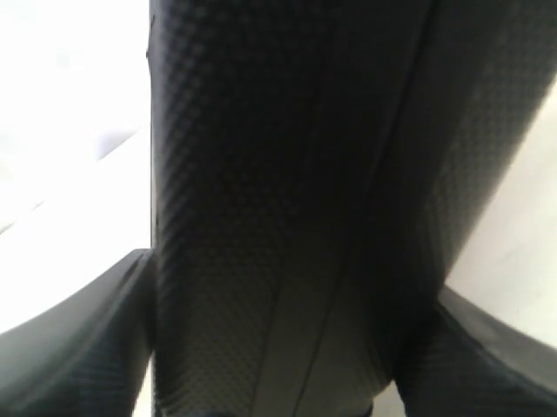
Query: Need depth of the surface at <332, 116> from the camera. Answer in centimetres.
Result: 6.6 cm
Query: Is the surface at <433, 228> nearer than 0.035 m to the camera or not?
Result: no
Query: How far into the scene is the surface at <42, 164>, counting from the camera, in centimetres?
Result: 46.6 cm
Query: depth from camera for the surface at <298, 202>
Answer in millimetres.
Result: 73 mm
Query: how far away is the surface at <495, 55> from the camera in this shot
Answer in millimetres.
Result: 64 mm
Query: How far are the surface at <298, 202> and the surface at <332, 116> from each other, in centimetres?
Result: 1.6 cm
